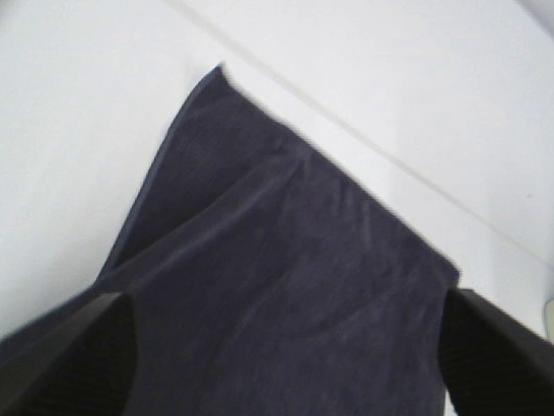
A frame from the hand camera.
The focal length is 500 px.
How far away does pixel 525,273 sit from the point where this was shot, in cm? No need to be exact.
Relative to the camera, pixel 525,273 sits at a depth of 59 cm.
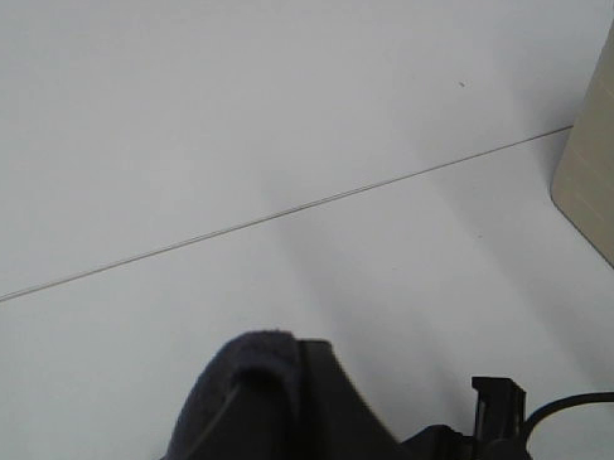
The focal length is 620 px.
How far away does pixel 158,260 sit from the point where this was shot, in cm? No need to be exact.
Relative to the camera, pixel 158,260 sits at a depth of 54 cm.
